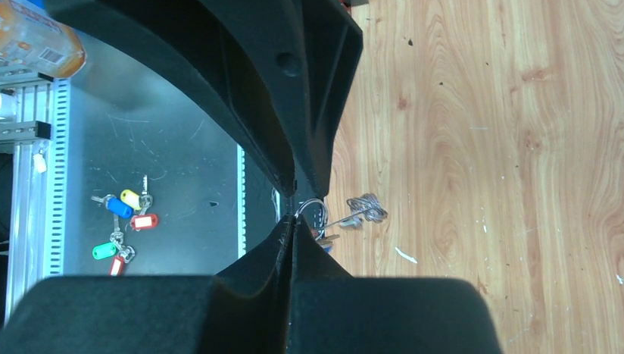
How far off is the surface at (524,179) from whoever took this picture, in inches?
16.4in
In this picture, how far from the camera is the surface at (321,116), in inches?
5.5in
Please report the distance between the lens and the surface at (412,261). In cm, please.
43.8cm
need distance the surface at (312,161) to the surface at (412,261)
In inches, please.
13.8in
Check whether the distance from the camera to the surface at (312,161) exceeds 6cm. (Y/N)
Y
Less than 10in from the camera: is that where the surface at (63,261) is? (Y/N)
N
